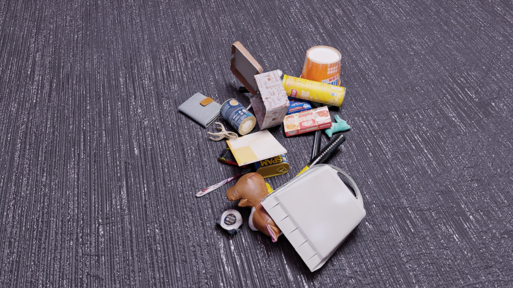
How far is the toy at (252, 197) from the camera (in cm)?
100.2
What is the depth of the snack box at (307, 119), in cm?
120.9
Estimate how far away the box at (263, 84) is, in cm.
119.2
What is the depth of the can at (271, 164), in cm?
112.9
